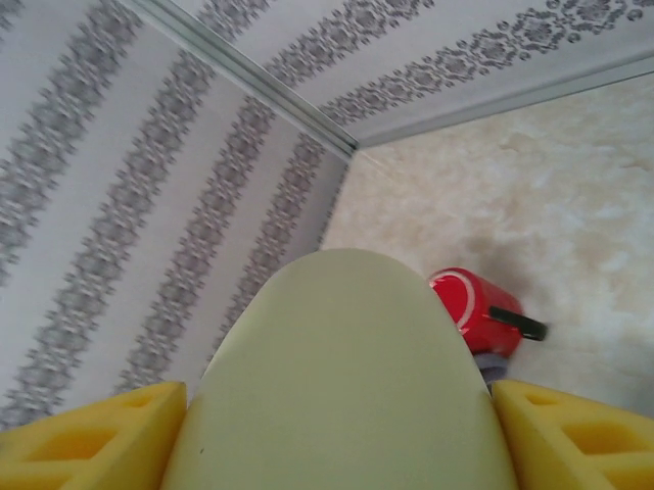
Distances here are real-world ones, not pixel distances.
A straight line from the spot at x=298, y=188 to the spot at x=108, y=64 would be 0.391 meters long.
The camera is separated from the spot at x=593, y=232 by 0.410 meters.
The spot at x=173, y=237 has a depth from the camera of 0.694 meters.
